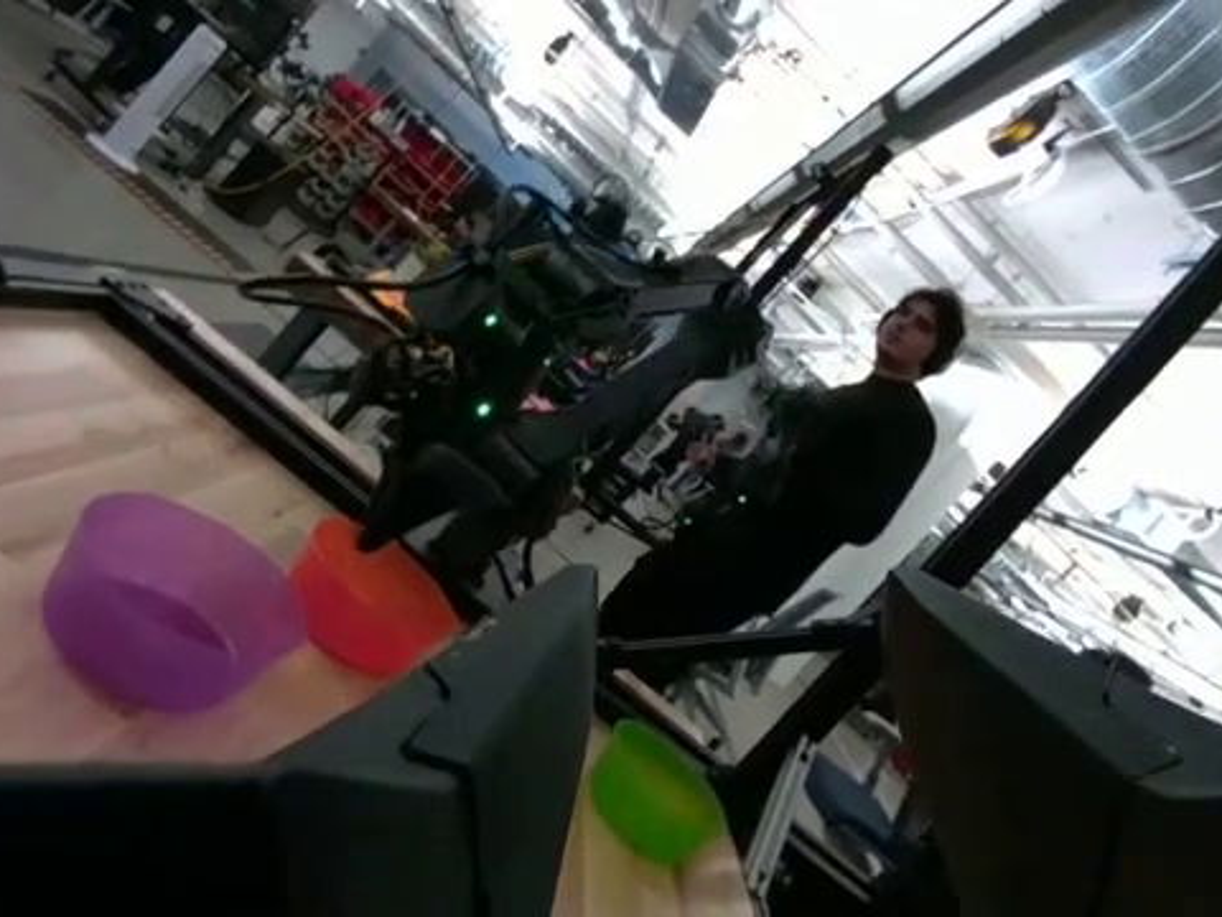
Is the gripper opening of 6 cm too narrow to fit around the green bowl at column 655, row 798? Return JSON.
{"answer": true}

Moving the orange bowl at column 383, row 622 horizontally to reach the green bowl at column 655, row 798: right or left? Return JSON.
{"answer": "right"}

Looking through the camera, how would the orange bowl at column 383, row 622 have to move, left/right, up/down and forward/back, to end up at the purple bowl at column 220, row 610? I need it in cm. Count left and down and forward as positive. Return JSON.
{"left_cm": 5.8, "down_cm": -2.3, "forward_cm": -8.6}

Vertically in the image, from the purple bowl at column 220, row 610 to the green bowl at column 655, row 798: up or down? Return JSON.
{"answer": "down"}

